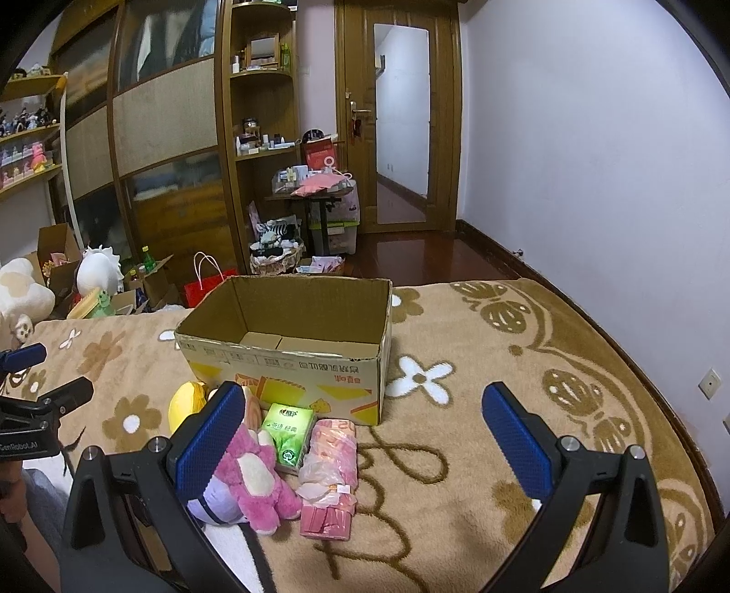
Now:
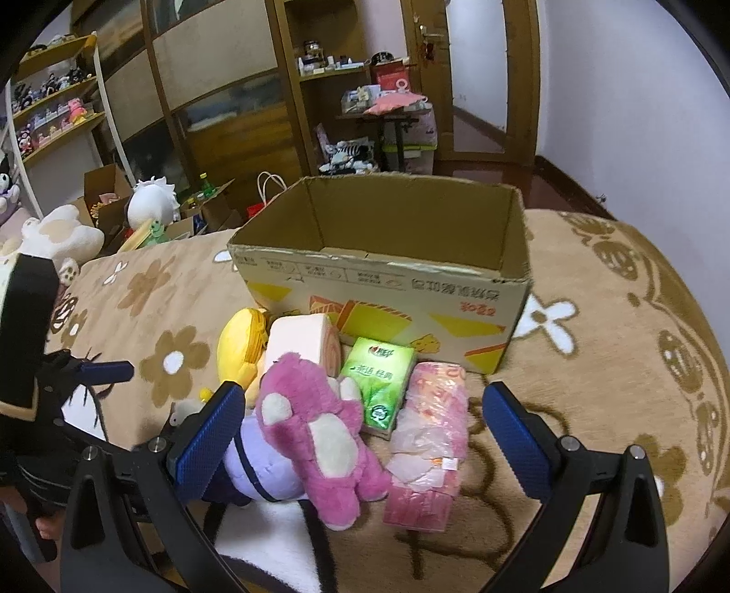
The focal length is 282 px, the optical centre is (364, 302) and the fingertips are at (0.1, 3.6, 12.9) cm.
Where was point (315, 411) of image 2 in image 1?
[241, 451]
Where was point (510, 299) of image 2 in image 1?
[367, 371]
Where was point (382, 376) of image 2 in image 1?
[289, 429]
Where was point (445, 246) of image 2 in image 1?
[338, 329]
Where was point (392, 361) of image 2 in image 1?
[296, 419]
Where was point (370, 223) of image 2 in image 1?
[282, 314]
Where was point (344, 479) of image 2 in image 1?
[265, 497]
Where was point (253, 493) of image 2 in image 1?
[204, 515]
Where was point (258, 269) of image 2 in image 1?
[197, 353]
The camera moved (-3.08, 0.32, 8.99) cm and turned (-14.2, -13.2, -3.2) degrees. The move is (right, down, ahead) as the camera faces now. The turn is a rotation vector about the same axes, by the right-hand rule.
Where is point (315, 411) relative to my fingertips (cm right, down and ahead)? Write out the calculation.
Match in image 1: (241, 451)
Lens distortion: too large to triangulate
Depth ≈ 15.3 cm
Right of the camera ≈ -2.8 cm
Down from the camera ≈ 6.3 cm
From the fingertips = (right, down, depth) - fingertips = (-2.8, 6.3, 15.3) - (0.1, 3.6, 12.9) = (-2.9, 2.7, 2.4) cm
Between the fingers? no
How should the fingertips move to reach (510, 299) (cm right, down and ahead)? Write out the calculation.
Match in image 1: (367, 371)
Lens distortion: too large to triangulate
Depth ≈ 15.6 cm
Right of the camera ≈ 8.9 cm
Down from the camera ≈ -0.2 cm
From the fingertips = (right, down, depth) - fingertips = (8.9, -0.2, 15.6) - (0.1, 3.6, 12.9) = (8.8, -3.8, 2.7) cm
Between the fingers? no
